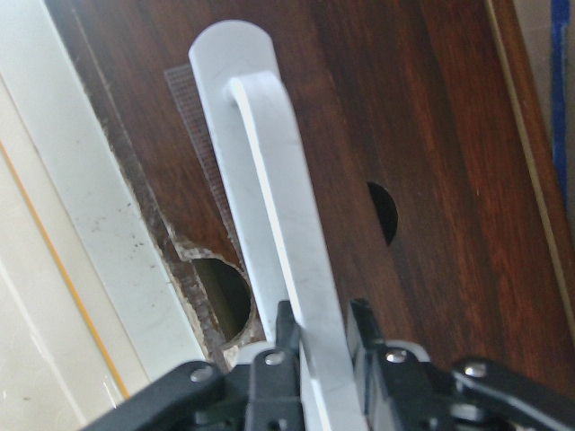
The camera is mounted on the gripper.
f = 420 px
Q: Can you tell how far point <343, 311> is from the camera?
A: 17.8 centimeters from the camera.
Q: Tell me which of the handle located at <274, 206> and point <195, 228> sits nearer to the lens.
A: The handle located at <274, 206> is closest.
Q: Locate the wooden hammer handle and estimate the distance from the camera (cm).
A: No wooden hammer handle in view, so I can't say.
